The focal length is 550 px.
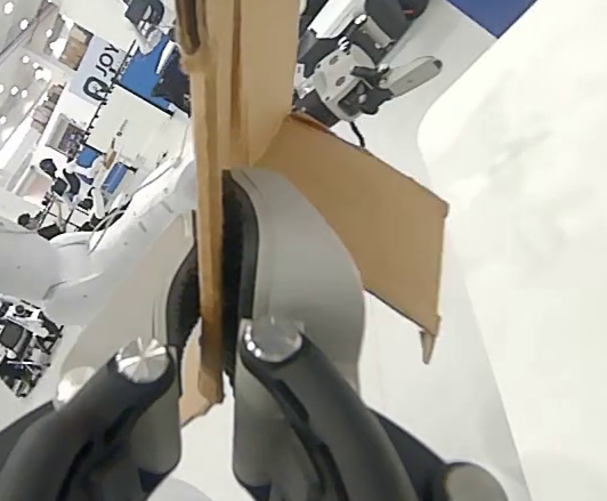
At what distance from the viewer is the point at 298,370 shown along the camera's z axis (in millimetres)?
84

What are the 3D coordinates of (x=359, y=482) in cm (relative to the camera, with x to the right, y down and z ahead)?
(0.7, 2.8, 7.2)

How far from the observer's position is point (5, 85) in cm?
506.8

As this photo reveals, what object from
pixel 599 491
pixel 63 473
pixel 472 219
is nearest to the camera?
pixel 63 473

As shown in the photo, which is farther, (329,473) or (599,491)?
(599,491)

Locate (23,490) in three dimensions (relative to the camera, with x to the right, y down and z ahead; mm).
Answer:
(-34, 30, 65)

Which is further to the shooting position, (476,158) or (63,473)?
(476,158)

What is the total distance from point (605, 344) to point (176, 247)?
0.410m

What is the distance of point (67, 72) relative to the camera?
16.669 ft

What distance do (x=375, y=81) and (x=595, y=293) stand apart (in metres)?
0.247

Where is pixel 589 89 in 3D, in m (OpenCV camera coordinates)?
(0.270, -0.153, 0.560)

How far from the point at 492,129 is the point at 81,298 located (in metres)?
0.529

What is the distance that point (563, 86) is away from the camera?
59.0 centimetres

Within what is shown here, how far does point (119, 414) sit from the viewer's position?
77 mm

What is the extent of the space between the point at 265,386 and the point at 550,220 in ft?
1.633

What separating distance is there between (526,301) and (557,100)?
21.6cm

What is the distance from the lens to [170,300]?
0.328 feet

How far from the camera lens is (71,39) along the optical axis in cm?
511.8

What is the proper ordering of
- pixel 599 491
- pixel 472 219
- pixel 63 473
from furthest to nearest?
1. pixel 472 219
2. pixel 599 491
3. pixel 63 473

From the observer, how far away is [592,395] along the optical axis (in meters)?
0.429

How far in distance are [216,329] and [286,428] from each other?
3.3 centimetres

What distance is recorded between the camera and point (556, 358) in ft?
1.519
